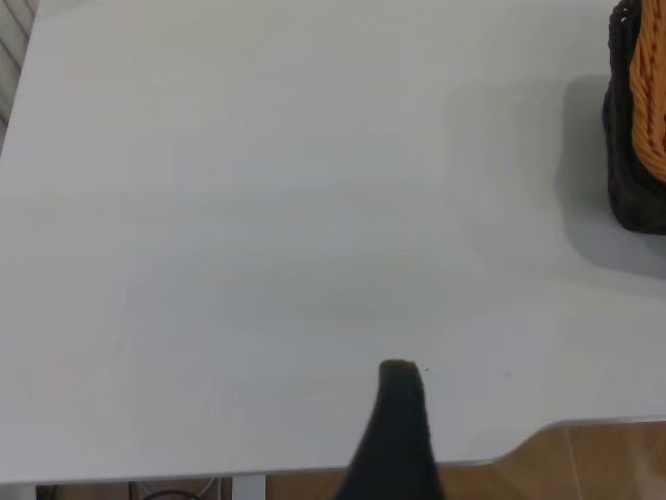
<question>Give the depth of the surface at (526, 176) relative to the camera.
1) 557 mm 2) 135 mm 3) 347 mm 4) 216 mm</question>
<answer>1</answer>
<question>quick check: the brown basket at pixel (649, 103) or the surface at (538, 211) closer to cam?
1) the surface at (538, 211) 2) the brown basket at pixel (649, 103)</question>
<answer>2</answer>
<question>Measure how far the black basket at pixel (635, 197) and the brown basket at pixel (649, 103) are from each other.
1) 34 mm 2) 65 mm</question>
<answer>2</answer>
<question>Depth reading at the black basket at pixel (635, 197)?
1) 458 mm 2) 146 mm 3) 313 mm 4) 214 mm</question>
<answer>1</answer>
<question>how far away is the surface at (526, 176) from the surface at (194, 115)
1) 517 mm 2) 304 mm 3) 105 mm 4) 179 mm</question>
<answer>2</answer>
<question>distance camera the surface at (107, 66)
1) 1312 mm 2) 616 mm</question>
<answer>2</answer>
